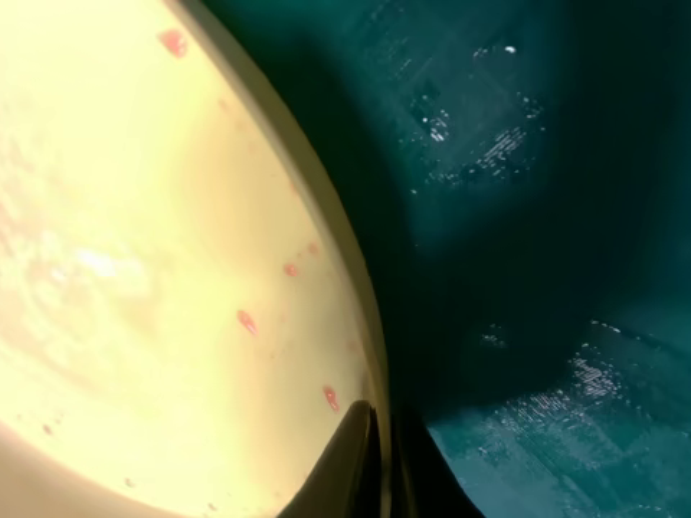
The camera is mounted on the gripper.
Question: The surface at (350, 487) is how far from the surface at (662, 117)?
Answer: 6.5cm

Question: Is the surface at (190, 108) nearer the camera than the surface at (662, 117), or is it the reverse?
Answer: the surface at (662, 117)

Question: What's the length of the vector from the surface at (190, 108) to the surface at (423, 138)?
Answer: 4.0cm

